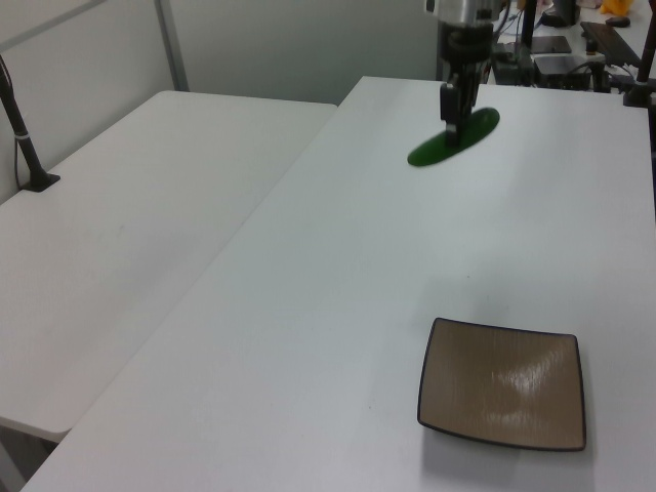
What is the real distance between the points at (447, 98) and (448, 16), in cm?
11.4
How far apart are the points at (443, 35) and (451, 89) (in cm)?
8.5
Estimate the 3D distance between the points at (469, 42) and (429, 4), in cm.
10.8
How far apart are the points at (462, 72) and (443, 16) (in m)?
0.083
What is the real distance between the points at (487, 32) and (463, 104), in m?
0.106
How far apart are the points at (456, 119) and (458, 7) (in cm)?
15.6
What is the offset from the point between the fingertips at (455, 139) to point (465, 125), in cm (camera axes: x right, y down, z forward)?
1.7, -2.4, 0.4
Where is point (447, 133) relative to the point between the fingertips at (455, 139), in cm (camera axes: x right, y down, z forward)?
-1.9, -0.4, -3.3
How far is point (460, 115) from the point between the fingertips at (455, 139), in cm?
6.0
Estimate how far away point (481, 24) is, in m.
0.892
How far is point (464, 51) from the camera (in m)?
0.901
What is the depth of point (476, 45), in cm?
89.7
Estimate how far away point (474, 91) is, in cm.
96.9
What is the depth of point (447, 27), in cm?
93.0
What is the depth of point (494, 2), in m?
0.871
